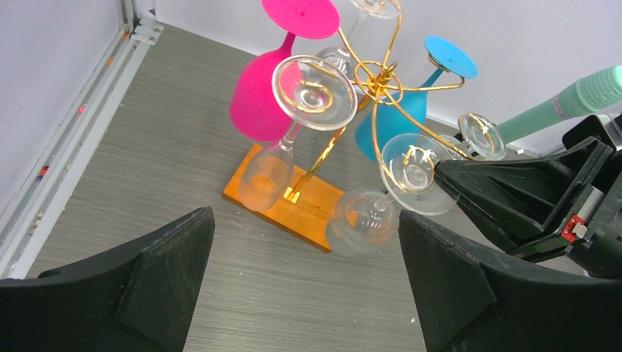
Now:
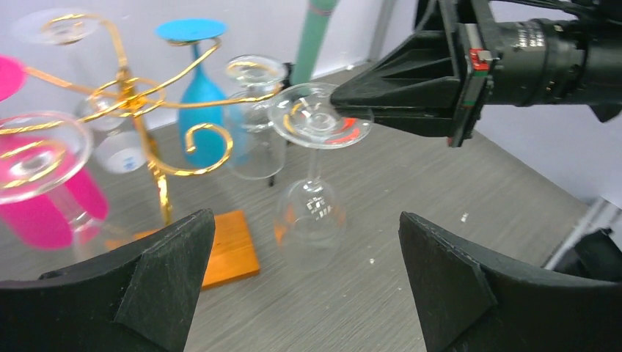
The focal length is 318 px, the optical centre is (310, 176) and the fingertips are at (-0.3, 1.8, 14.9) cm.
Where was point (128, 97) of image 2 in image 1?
[380, 83]
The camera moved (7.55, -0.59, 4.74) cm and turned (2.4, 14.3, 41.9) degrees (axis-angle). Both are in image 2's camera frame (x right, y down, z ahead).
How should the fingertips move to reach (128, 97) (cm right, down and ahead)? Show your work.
Match in image 1: (380, 83)
Lens distortion: small
Corrected for the turn = (380, 83) rotated by (-2.4, -14.3, -41.9) degrees = (232, 101)
Disparity in x = 232 - 128 = 104 px
Pixels from centre = 232 - 310 = -78 px
Depth = (focal length × move right - pixels from centre × move ahead) / disparity = (318 × 7.55 - (-78) × 4.74) / 104 = (2400.9 - (-369.72)) / 104 = 2770.62 / 104 = 26.6 cm
Right of the camera ≈ -15.4 cm
Down from the camera ≈ -6.7 cm
Offset = (right, down, depth) - fingertips = (-15.4, -6.7, 26.6) - (-0.3, 1.8, 14.9) = (-15.1, -8.5, 11.7) cm
Between the fingers? no
